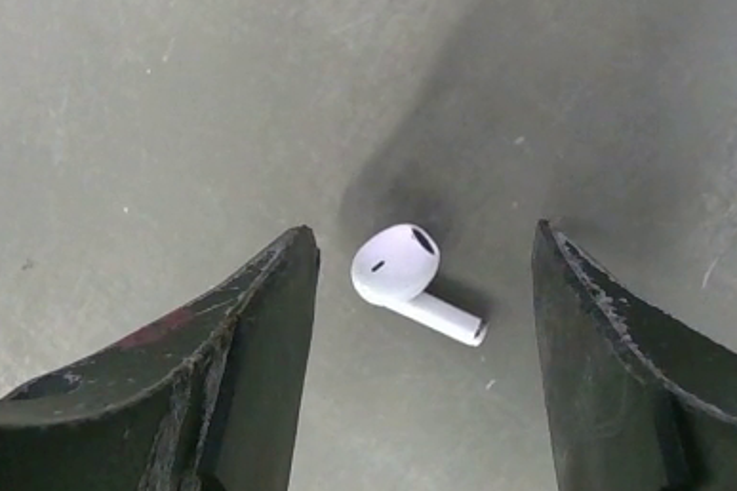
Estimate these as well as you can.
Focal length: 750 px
the white earbud at <395, 269> depth (from camera):
0.153 meters
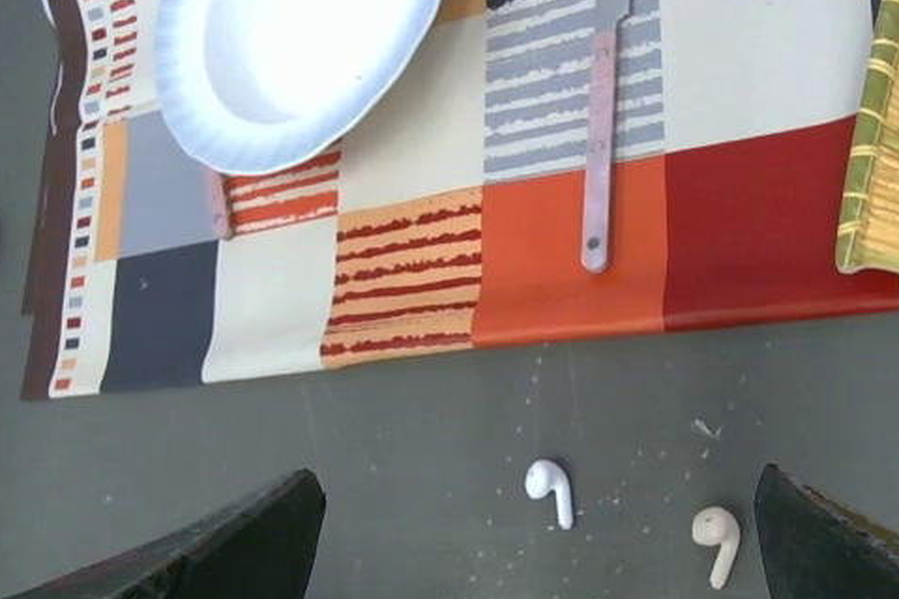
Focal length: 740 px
the white earbud at <716, 528> depth (from camera):
0.289 meters
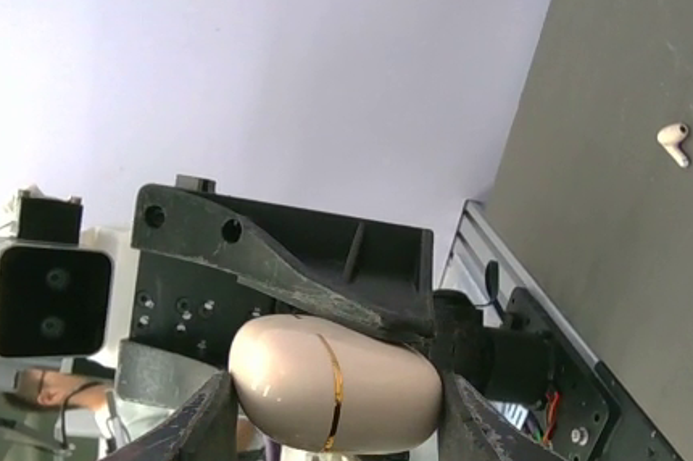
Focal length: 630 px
the white earbud at <672, 134> depth (from camera):
0.416 meters
